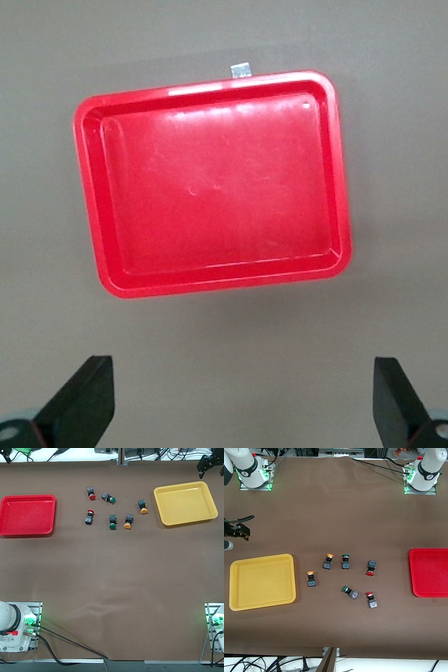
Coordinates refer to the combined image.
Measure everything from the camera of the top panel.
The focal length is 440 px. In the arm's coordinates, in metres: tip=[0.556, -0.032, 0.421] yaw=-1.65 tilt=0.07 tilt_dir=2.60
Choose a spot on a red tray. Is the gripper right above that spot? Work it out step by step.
Red tray: at (211, 183)
Going straight down, the gripper lands at: (275, 197)
Offset right in the picture: about -0.084 m
Offset up in the picture: about 0.021 m
Picture right, in the arm's axes = (cos(yaw), sin(yaw)) = (cos(-1.65), sin(-1.65)) = (-0.079, -0.997)
Picture up, in the arm's axes = (-sin(yaw), cos(yaw)) = (0.997, -0.079)
Move = offset right * picture right + offset up * picture up = -0.084 * (-0.079, -0.997) + 0.021 * (0.997, -0.079) = (0.028, 0.082) m
Target = tip + move = (0.556, -0.032) + (0.028, 0.082) = (0.584, 0.050) m
Distance to move = sqrt(0.028^2 + 0.082^2) = 0.087 m
Lined up (within 0.02 m)? 0.087 >= 0.02, so no
